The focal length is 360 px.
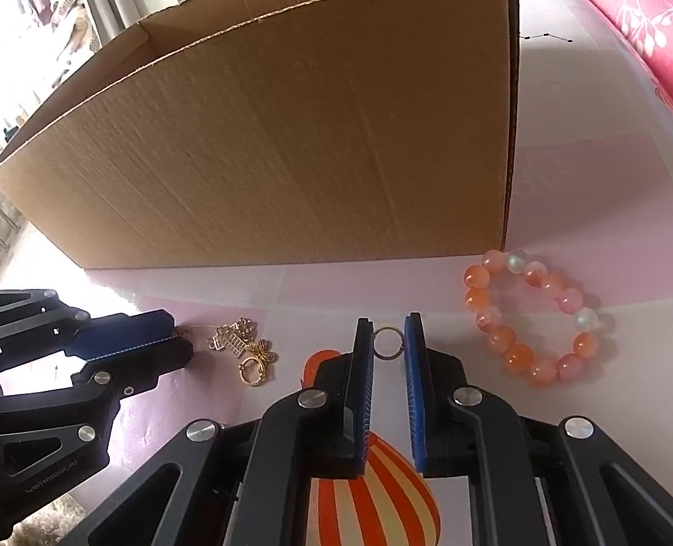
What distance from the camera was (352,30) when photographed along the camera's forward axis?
0.068 meters

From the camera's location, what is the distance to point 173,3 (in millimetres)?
1193

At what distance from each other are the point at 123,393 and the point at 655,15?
1.508 ft

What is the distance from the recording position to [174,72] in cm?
8.2

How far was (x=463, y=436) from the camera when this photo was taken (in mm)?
71

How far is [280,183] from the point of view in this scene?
4.68 inches

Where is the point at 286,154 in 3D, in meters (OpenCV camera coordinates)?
(-0.016, -0.036, 0.106)

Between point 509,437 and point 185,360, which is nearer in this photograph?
point 509,437

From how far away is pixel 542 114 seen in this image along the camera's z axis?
0.166 m

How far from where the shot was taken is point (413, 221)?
0.417 feet

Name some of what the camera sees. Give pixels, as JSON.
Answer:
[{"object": "thin metal ring", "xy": [388, 342]}]

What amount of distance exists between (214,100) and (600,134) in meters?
0.182

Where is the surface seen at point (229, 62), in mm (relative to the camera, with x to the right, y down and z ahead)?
(-29, -52, 78)

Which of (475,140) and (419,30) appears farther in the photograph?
(475,140)

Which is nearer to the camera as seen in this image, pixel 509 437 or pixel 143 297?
pixel 509 437

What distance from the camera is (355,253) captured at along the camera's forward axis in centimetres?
15.2

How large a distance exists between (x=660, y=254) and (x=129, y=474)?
0.259m

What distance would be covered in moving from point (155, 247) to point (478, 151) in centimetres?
16.3
